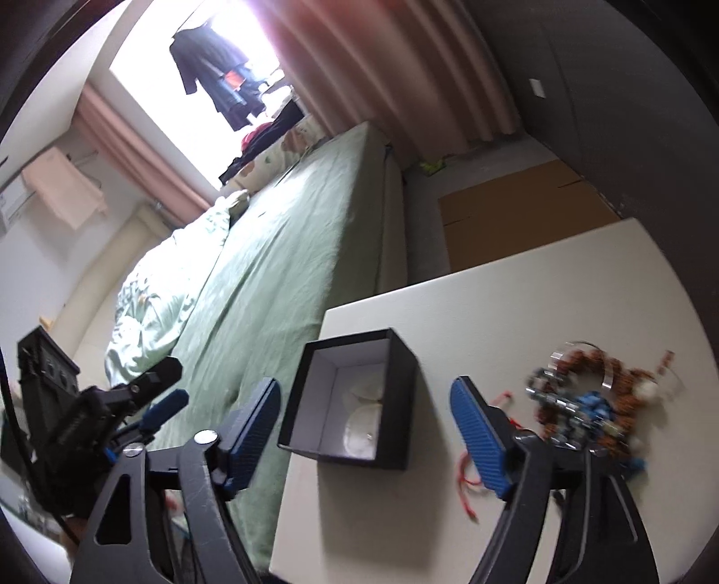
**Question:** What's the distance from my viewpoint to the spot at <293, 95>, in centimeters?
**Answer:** 122.9 cm.

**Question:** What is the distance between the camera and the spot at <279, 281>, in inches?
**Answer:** 21.8 in.

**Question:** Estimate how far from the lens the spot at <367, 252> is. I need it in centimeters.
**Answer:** 63.7 cm.

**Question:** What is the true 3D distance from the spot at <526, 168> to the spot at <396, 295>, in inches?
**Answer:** 45.1 in.

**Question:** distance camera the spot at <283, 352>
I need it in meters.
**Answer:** 0.395 m.

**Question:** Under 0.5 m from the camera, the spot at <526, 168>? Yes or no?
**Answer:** No.

